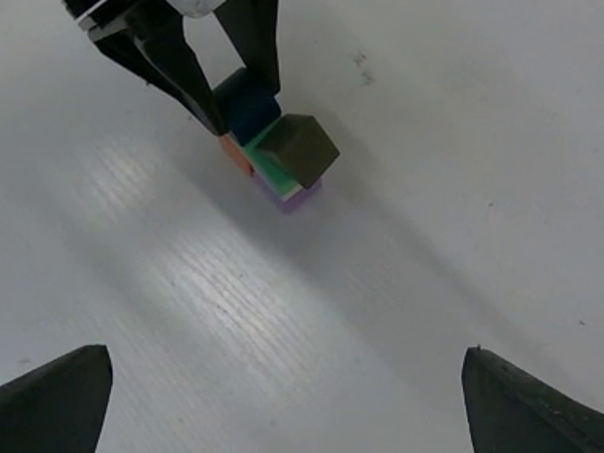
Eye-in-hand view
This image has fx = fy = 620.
Depth estimate for the spot at [275, 24], please. Tell me briefly. That's 30.8 cm.
Is the gap between the camera and the spot at [508, 452] smaller than 30 cm? Yes or no? Yes
Work out how far the spot at [362, 89] is from the camera's viewpoint. Tell me briefly. Estimated at 40.5 cm.
distance camera the spot at [590, 24]
Tell me briefly. Roughly 41.3 cm from the viewpoint.
For this image, is the spot at [65, 18] less than 20 cm away from the camera? Yes or no? No
